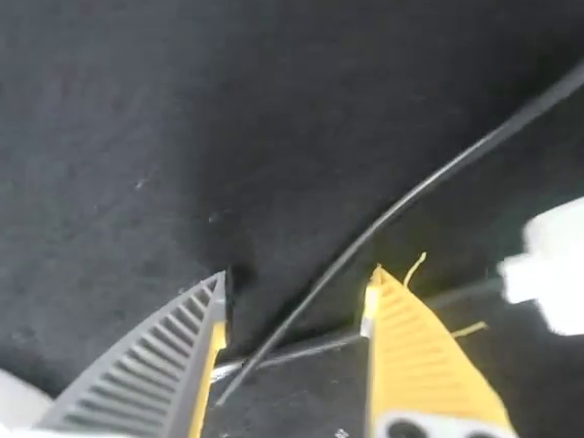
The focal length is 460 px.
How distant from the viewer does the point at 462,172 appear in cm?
10.7

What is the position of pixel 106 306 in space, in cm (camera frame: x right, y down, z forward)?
(-4.8, 2.3, 11.9)

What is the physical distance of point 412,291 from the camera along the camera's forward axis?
0.403ft

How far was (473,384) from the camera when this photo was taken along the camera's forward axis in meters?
0.087

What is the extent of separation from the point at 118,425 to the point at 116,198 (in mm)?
49

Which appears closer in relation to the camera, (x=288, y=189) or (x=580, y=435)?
(x=288, y=189)

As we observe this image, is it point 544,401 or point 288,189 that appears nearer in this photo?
point 288,189

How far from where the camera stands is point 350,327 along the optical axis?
0.420 feet

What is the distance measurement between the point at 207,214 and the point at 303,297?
0.034 metres

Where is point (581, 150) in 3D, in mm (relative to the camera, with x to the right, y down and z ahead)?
(65, -15, 106)

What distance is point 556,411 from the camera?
15.0 centimetres

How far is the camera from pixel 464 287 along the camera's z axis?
0.403 ft

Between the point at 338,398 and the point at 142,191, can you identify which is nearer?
the point at 142,191

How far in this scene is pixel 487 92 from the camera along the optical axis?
0.098m

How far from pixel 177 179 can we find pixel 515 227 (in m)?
0.081

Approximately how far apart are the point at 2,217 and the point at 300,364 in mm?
85

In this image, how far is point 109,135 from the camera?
0.097 meters
